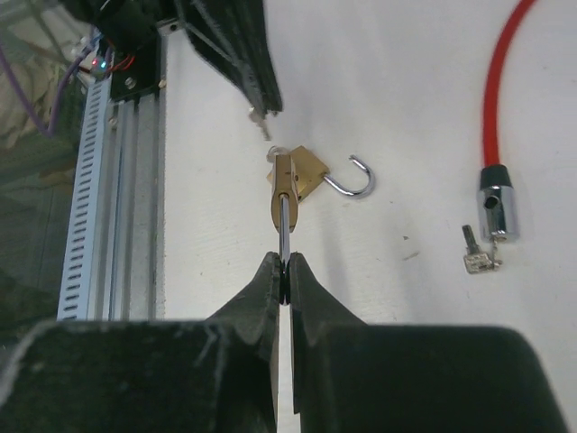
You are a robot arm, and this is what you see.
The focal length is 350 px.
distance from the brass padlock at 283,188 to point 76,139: 87.4 cm
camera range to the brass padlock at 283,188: 15.8 cm
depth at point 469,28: 36.0 cm
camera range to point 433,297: 27.6 cm
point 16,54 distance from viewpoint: 82.5 cm
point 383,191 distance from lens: 31.9 cm
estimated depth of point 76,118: 84.6 cm
